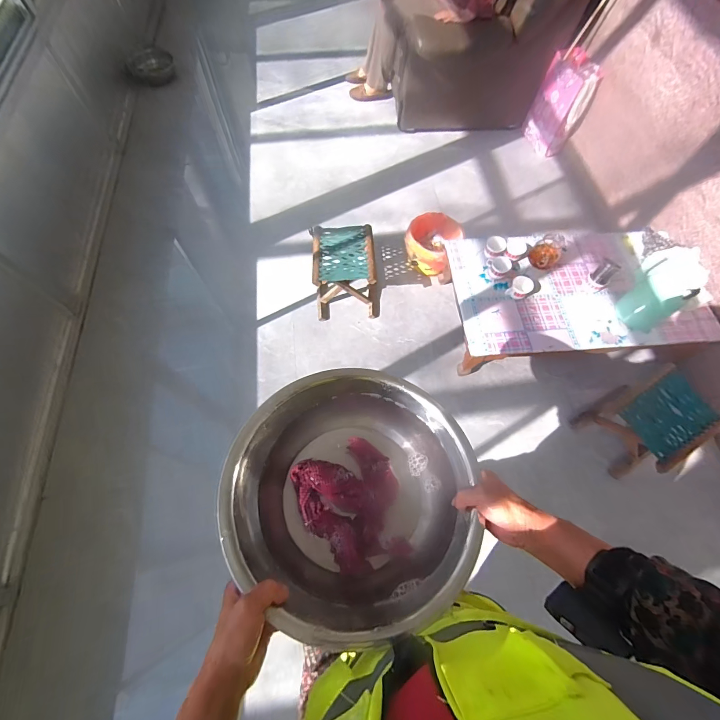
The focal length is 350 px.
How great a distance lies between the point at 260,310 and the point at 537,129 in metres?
1.983

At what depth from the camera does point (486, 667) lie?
23.5 cm

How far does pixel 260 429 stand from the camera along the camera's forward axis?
0.492 m

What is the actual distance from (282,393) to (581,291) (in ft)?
4.419

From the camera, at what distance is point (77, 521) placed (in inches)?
46.15

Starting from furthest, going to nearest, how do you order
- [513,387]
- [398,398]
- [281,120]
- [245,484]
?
[281,120]
[513,387]
[398,398]
[245,484]

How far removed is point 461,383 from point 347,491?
3.571ft

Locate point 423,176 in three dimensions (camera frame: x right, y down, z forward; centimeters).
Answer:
(37.3, -107.4, 201.6)

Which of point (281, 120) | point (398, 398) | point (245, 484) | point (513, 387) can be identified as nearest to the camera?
point (245, 484)

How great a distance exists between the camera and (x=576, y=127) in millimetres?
1948

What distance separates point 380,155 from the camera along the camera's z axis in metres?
2.080

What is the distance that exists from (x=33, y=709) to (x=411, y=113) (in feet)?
9.809

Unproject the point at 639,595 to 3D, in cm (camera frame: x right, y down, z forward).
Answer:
(25.9, 21.7, 31.9)

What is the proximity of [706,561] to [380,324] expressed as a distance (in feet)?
5.083

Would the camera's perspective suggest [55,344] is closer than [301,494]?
No

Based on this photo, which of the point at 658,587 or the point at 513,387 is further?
the point at 513,387

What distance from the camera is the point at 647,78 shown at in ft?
5.062

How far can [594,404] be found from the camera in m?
1.409

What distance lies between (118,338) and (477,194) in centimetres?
214.6

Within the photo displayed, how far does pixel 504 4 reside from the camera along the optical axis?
1.836 meters

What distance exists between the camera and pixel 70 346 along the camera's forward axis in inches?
58.14

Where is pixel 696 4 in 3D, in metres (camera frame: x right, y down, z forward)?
(1.301, -1.374, 1.336)

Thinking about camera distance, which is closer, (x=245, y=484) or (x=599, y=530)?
(x=245, y=484)
